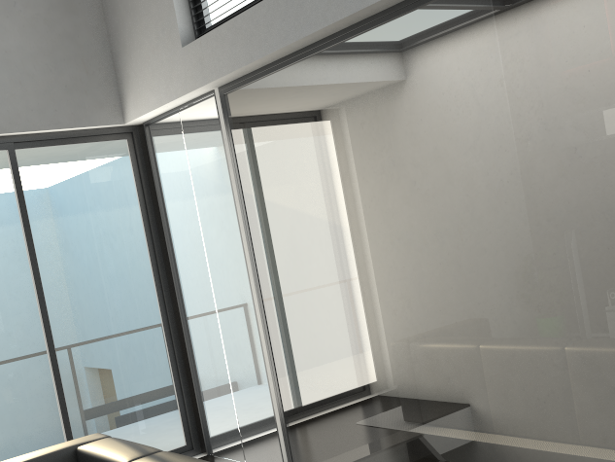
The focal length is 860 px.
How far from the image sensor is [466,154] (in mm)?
4097

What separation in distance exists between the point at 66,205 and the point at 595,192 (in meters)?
4.36

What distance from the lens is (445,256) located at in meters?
4.33

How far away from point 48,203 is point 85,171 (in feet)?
1.26

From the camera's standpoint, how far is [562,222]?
12.1 feet

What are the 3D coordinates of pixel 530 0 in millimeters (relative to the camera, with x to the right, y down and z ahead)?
(954, -982, 3654)

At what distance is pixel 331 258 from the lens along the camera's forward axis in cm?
514

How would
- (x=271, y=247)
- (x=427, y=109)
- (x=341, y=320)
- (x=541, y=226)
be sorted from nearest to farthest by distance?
1. (x=541, y=226)
2. (x=427, y=109)
3. (x=341, y=320)
4. (x=271, y=247)

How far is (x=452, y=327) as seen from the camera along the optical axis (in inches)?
172

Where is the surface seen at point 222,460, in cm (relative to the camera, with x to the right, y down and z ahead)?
(-66, 179, 671)

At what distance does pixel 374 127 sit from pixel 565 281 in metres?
1.43

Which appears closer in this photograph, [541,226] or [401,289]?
[541,226]

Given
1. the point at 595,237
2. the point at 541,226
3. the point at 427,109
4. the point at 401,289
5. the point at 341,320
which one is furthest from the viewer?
the point at 341,320

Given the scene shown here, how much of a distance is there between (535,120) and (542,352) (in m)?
1.06

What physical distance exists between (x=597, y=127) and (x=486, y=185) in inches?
26.9

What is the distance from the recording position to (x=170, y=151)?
21.9ft

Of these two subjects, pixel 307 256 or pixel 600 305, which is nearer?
pixel 600 305

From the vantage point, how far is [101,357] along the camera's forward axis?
6.71 metres

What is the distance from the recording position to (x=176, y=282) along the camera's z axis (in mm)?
6950

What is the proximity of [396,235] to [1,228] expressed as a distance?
3199 millimetres

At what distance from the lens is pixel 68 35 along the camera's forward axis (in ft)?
21.9

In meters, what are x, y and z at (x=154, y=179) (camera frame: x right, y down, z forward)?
(-1.20, -0.40, 6.93)

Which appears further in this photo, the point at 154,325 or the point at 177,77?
the point at 154,325
